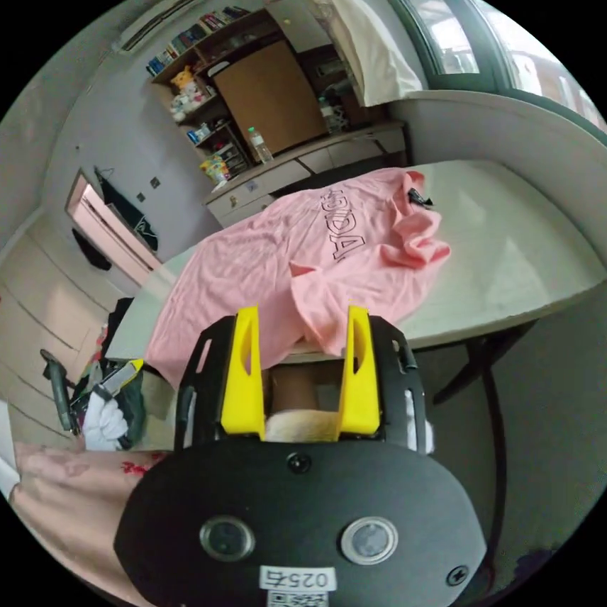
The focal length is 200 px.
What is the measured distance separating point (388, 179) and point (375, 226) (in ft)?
0.61

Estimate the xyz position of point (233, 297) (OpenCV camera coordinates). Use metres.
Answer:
(-0.129, -0.011, 0.356)

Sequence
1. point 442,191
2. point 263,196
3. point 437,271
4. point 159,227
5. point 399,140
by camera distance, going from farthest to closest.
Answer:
point 159,227
point 263,196
point 399,140
point 442,191
point 437,271

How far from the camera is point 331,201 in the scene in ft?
1.37

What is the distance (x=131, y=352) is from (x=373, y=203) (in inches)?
29.05

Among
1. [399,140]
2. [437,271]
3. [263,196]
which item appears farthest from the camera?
[263,196]

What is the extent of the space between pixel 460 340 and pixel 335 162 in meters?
1.21

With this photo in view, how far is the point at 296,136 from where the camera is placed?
1.03 meters

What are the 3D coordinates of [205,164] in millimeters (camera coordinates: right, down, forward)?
(-761, -1074, 1230)

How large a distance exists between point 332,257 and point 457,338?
0.21 metres

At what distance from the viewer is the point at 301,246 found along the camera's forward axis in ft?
1.17

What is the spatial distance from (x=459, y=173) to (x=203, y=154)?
5.578ft

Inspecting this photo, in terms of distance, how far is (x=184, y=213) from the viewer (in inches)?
70.67

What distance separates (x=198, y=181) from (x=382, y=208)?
190.4 centimetres

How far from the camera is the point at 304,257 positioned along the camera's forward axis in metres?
0.34

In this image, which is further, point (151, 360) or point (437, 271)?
point (151, 360)

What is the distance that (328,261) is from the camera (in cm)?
31.3

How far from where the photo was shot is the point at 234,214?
1.32 m

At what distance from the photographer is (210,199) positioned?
121.9 centimetres

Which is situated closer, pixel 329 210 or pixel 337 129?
pixel 329 210

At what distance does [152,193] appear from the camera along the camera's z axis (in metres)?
1.58

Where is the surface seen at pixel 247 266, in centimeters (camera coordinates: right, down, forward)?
(-11.5, -7.7, 39.9)

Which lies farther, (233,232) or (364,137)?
(364,137)
